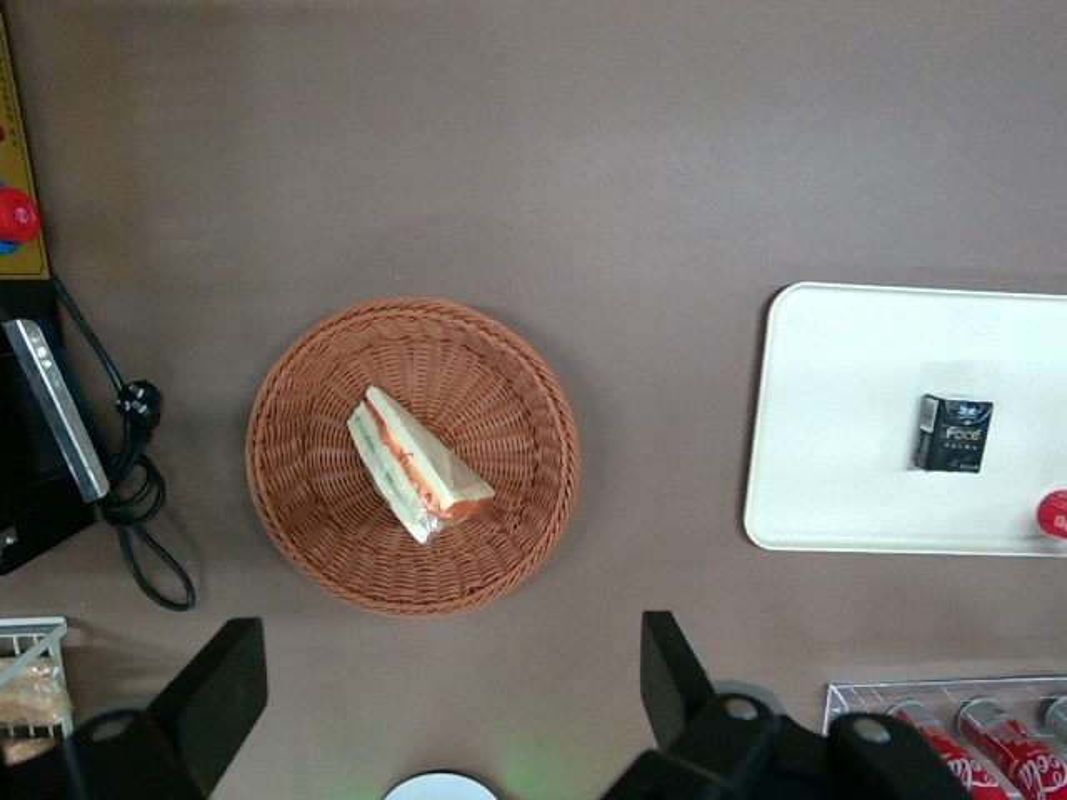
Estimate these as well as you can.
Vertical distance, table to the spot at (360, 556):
25mm
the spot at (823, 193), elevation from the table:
0mm
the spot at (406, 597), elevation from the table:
47mm
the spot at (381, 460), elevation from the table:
73mm
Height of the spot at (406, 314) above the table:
51mm
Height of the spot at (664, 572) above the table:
0mm
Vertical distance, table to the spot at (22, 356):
95mm
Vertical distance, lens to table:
613mm
